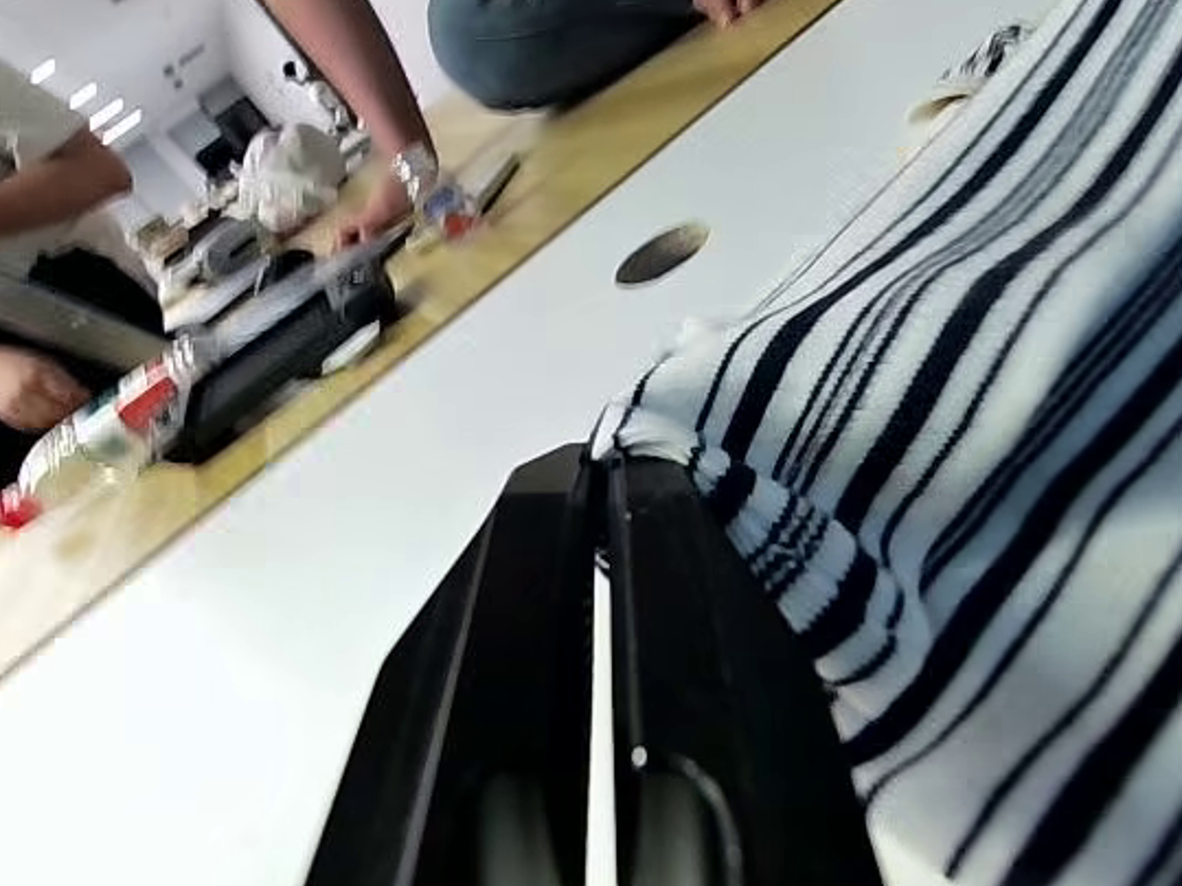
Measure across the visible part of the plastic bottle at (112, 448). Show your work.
Actual size: about 7.0 cm
Edges: (84, 409), (133, 476)
Size in the image = sqrt((133 - 84)^2 + (476 - 409)^2) = 83 px
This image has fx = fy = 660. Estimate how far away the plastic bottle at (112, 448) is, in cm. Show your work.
Depth = focal length * actual size / size in the image = 660 * 7.0 / 83 = 55.7 cm
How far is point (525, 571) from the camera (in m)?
0.07
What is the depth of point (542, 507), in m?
0.08
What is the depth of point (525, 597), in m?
0.06
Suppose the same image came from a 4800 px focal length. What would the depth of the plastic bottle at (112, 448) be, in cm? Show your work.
Depth = focal length * actual size / size in the image = 4800 * 7.0 / 83 = 404.8 cm
